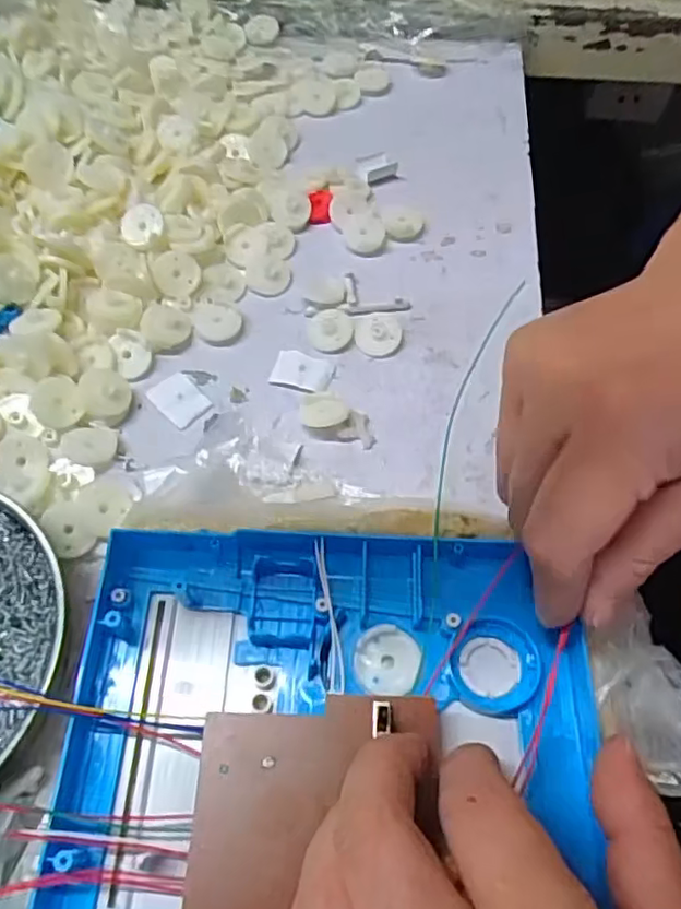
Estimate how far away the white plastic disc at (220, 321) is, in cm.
34.1
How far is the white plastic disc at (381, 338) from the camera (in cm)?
33.8
